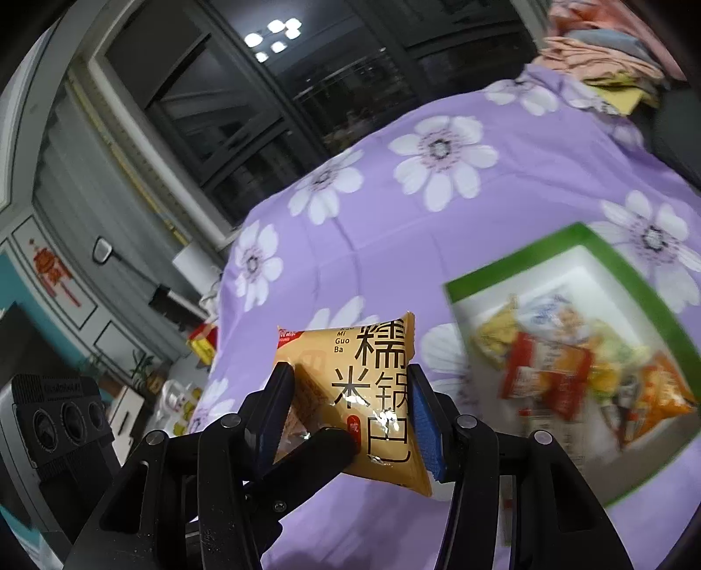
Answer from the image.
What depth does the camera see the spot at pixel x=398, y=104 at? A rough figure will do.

972 millimeters

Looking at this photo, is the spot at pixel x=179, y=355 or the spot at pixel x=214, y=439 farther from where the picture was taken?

the spot at pixel x=179, y=355

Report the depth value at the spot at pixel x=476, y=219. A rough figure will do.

446 millimeters

